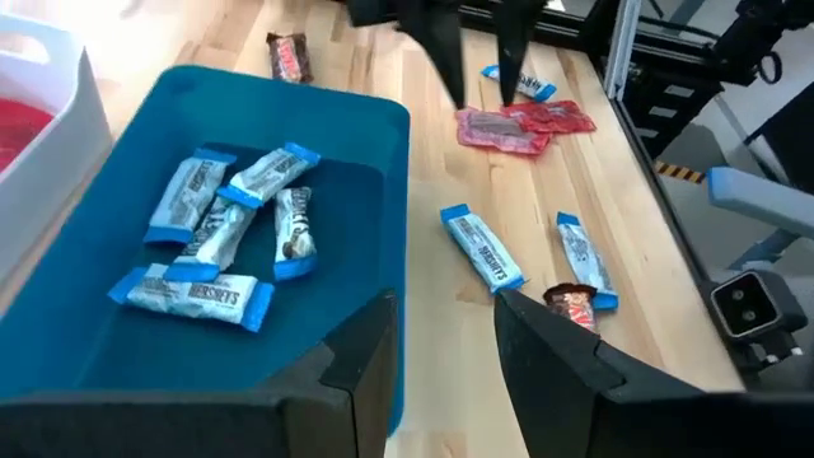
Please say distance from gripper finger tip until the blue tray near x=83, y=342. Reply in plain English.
The straight-line distance between the gripper tips and the blue tray is 239 mm.
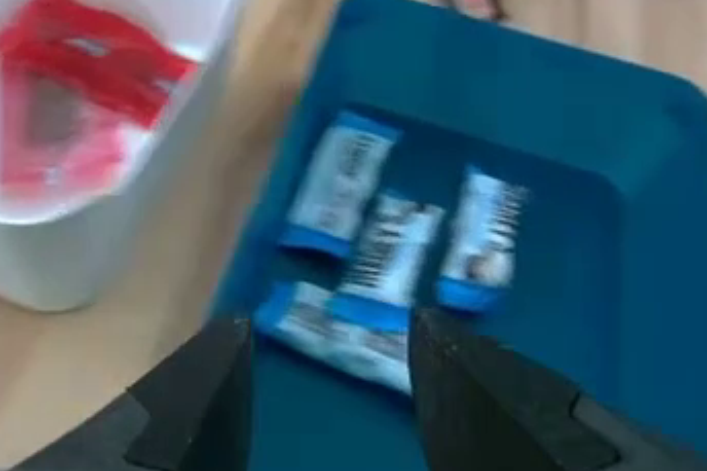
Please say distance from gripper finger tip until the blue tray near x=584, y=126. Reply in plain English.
The straight-line distance between the gripper tips and the blue tray is 290 mm.
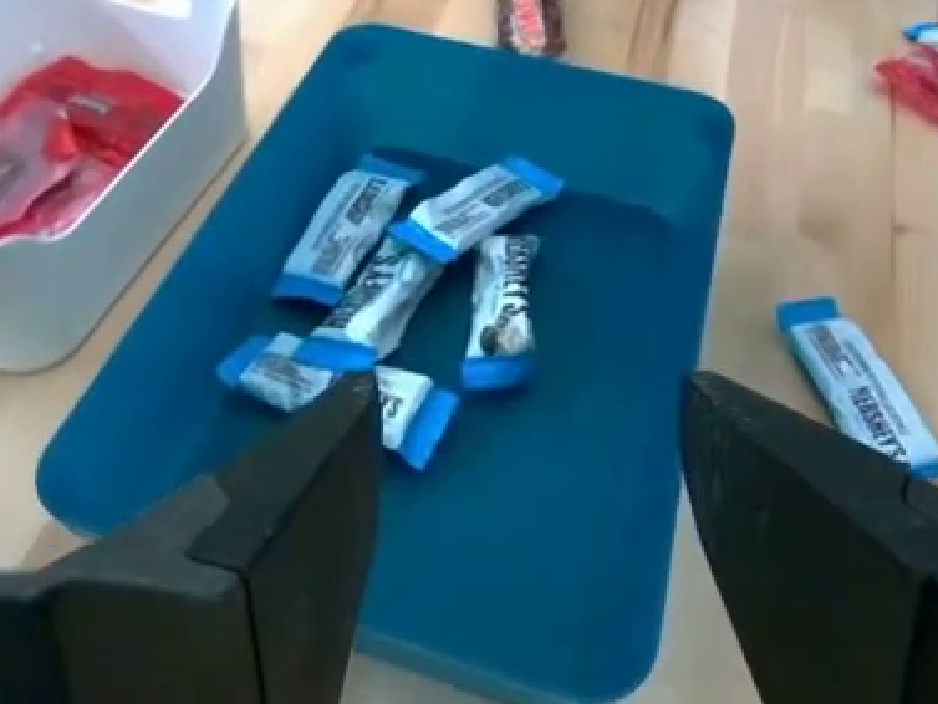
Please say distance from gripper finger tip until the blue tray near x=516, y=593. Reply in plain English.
The straight-line distance between the gripper tips and the blue tray is 197 mm.
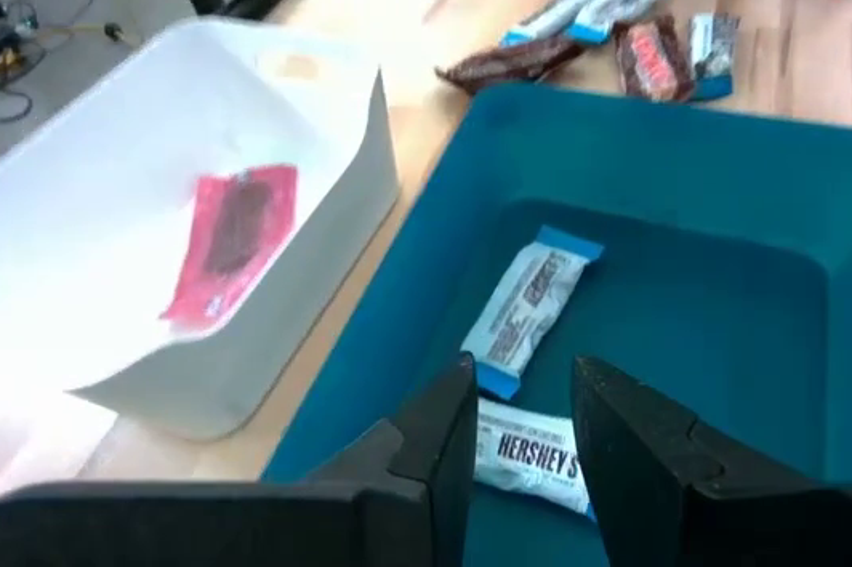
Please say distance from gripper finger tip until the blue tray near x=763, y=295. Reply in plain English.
The straight-line distance between the gripper tips and the blue tray is 180 mm.
